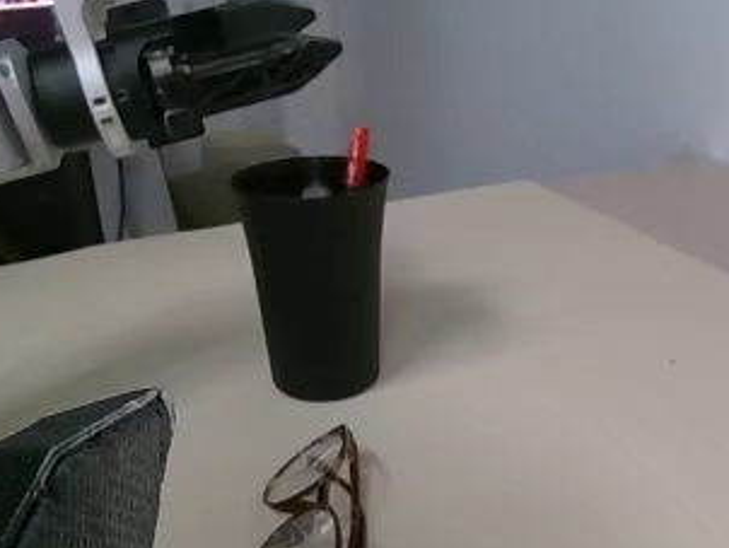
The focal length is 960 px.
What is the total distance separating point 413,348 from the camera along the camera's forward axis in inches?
22.05

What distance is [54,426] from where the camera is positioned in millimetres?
83

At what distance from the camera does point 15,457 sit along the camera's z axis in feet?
0.248

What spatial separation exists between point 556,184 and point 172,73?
1.642ft

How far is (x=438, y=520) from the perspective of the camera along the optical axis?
399 millimetres

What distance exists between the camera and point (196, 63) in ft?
1.488

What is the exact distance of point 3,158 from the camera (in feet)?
1.502

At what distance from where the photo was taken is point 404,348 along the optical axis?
561mm

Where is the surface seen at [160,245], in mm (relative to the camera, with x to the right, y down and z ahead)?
(-157, -21, 755)

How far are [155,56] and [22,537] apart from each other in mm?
405

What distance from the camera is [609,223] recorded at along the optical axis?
0.780 metres

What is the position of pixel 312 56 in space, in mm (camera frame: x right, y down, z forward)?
(-24, -103, 471)

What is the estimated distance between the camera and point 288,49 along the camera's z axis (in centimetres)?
46.4

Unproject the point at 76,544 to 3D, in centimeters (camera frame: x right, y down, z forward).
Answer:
(-2.3, 2.1, 7.5)
